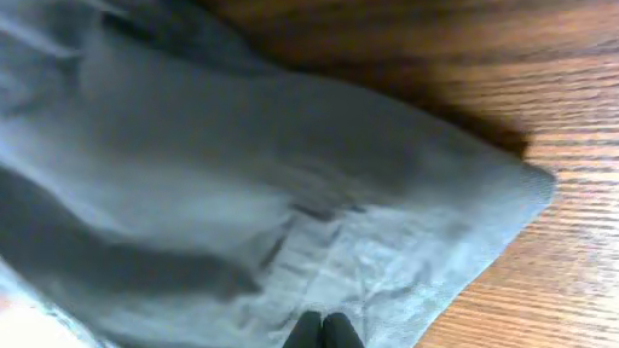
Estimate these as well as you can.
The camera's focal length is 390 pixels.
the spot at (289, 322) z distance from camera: 0.143 m
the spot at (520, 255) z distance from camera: 0.101 m
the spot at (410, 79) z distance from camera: 0.096 m
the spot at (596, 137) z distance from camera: 0.081 m
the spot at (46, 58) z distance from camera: 0.150 m
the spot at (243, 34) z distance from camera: 0.114 m
